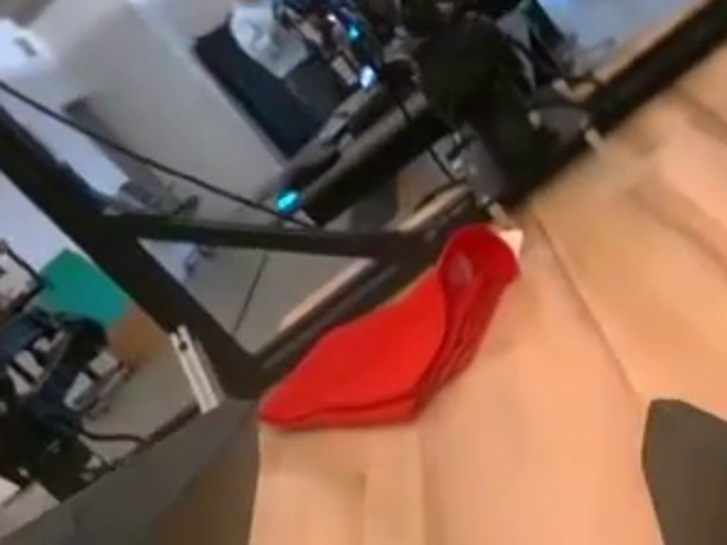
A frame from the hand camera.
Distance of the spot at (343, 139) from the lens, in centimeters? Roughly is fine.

Approximately 124 centimeters.

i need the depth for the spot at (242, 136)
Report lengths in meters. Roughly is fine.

Approximately 5.13 meters.

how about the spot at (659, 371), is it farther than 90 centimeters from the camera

No.

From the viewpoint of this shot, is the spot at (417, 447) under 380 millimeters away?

No.

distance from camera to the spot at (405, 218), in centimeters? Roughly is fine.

Approximately 94 centimeters.

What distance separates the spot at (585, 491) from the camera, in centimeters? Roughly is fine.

Approximately 38 centimeters.

